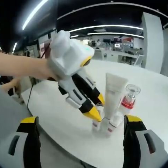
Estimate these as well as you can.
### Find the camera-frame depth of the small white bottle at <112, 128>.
about 16.2 cm

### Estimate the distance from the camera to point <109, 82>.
about 18.5 cm

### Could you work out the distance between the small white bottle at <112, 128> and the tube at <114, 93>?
about 9.6 cm

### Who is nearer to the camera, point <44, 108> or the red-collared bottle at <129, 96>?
the red-collared bottle at <129, 96>

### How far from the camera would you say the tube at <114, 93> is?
about 18.1 cm

